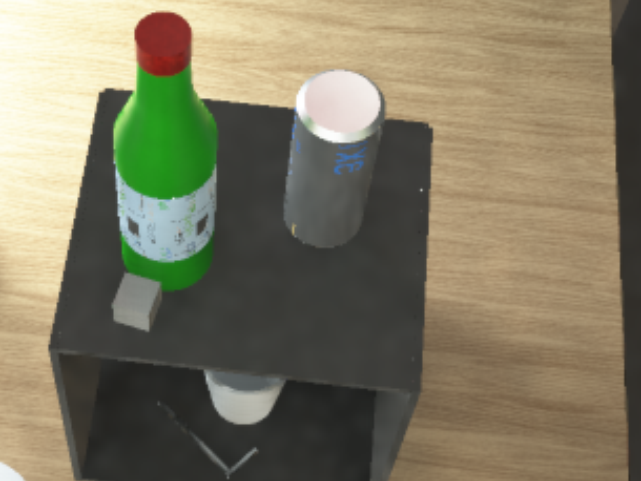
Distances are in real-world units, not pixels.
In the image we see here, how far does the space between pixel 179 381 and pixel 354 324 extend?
0.272m

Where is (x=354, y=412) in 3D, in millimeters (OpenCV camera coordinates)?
(27, 139, 1121)

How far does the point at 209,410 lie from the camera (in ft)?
3.642

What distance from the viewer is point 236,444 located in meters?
1.098

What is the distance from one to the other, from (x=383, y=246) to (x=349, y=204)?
6.2cm

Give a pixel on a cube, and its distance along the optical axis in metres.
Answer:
(137, 301), 0.860 metres

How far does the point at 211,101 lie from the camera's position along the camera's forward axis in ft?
3.177

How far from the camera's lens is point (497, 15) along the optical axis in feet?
4.404

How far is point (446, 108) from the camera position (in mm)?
1284

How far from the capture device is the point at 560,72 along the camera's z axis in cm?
131.5

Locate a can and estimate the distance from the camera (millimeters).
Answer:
(333, 156), 817 millimeters

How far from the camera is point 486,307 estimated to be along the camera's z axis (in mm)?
1184

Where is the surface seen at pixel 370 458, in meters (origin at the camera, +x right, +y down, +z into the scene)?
(0.039, 0.173, 1.102)

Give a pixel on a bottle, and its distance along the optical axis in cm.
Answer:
(164,160), 76.4 cm

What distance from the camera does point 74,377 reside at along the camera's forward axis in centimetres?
96.4
